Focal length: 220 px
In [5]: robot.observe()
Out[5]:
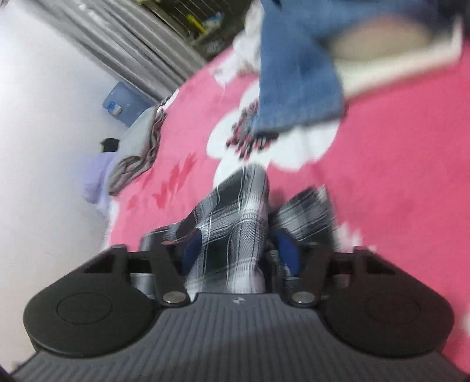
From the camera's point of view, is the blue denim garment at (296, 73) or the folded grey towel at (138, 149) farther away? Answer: The folded grey towel is further away.
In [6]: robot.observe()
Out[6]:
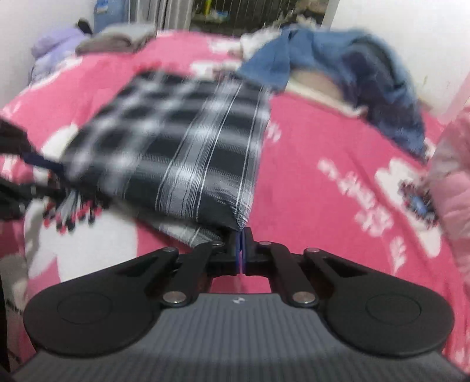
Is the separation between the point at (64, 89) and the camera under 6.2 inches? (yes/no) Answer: no
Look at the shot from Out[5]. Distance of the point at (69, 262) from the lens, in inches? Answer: Roughly 37.0 inches.
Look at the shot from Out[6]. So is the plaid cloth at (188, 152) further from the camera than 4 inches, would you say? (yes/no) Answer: yes
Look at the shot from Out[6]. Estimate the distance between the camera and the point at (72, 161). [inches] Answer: Its depth is about 6.6 inches.
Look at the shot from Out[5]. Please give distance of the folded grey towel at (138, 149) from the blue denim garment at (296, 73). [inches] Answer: It's about 16.9 inches.
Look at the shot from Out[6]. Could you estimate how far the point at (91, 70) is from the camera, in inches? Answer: The camera is 15.4 inches from the point at (91, 70).
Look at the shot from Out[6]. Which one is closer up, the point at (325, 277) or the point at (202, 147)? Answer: That's the point at (325, 277).
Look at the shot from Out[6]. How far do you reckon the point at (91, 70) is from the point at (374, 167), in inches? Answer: Looks like 25.2 inches.
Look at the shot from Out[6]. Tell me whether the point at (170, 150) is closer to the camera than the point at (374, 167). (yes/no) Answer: yes
